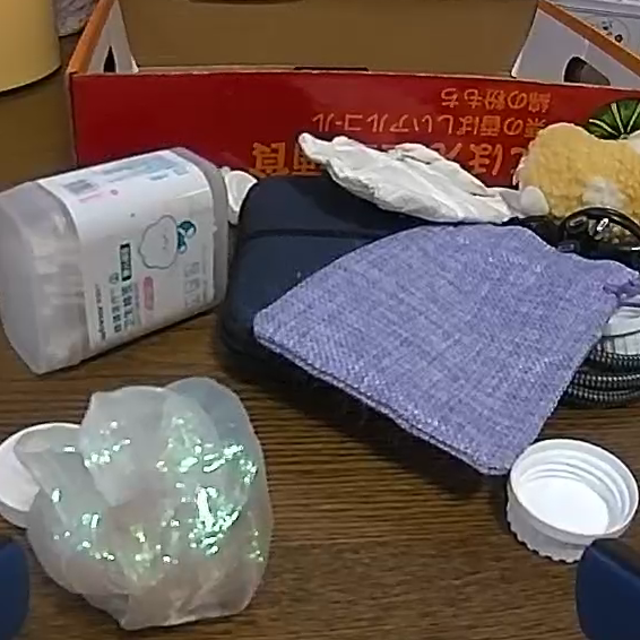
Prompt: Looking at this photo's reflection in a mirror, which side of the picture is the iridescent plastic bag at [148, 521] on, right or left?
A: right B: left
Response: A: right

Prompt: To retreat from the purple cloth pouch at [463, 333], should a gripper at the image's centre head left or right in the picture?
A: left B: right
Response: A: left

